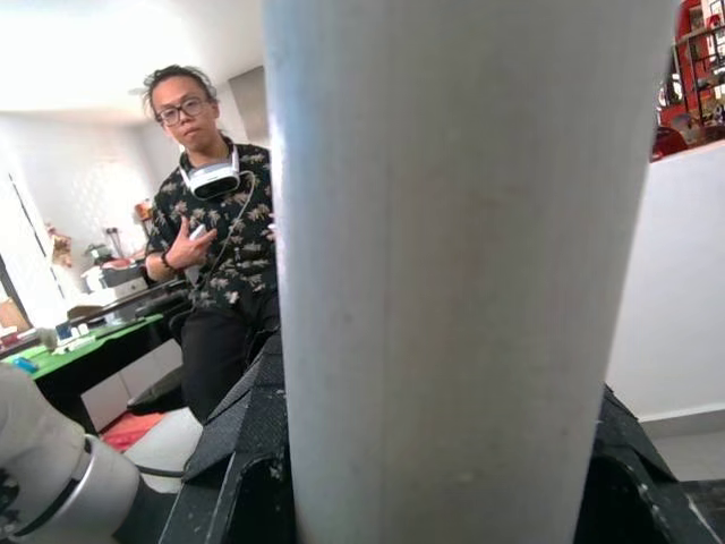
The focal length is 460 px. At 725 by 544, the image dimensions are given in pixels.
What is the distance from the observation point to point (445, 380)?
0.05m

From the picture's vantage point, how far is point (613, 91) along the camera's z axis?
1.81 inches

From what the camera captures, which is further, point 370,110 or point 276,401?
point 276,401

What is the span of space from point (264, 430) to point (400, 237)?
35 mm

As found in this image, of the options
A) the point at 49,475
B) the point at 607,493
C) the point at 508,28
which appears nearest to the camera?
the point at 508,28

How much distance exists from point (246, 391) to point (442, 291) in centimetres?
3.9

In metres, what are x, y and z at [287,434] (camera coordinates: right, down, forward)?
(-0.011, 0.024, 0.063)

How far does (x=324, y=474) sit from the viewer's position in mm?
58

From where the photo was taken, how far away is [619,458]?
0.212ft

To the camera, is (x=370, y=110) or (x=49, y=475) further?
(x=49, y=475)

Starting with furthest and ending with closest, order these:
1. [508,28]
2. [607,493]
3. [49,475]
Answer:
[49,475]
[607,493]
[508,28]

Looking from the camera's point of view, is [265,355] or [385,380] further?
[265,355]

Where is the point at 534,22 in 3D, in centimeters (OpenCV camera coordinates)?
(1.6, -2.2, 4.2)

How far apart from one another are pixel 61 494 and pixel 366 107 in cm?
30.6

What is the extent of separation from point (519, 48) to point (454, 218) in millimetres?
17

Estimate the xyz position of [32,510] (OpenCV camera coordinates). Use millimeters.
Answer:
(-181, 134, 247)

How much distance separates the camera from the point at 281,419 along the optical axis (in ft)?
0.21

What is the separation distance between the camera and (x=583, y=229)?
49mm

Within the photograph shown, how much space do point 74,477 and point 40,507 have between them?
0.02 metres

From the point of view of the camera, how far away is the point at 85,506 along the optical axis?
0.851ft

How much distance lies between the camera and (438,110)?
0.04m

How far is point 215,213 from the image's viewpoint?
1.29 meters
